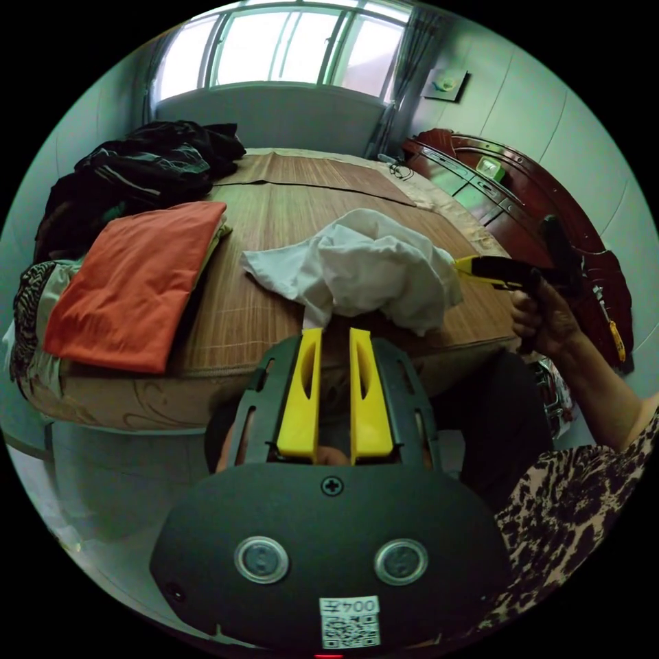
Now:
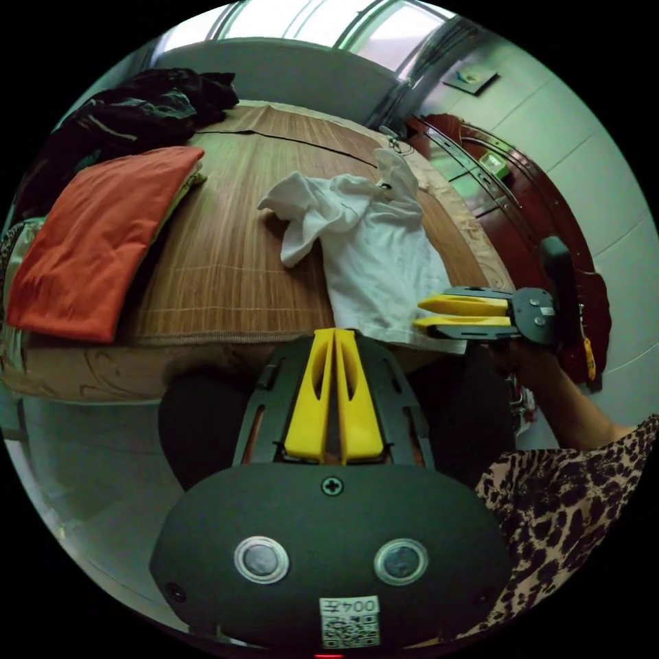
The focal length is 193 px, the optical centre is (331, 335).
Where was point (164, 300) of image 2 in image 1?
[208, 338]
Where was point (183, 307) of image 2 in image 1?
[227, 343]
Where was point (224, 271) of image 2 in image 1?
[259, 311]
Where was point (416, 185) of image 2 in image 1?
[421, 206]
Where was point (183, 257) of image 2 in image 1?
[222, 301]
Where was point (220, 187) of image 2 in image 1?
[246, 237]
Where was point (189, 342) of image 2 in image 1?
[234, 373]
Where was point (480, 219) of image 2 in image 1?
[488, 227]
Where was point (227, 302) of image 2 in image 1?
[265, 337]
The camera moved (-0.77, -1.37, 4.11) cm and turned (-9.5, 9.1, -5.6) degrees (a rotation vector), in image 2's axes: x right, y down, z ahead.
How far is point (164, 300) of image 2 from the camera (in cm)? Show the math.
In image 1: (208, 338)
Lens distortion: too large to triangulate
Depth by eye ≈ 25.8 cm
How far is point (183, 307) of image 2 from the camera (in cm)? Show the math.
In image 1: (227, 343)
Lens distortion: too large to triangulate
Depth by eye ≈ 27.0 cm
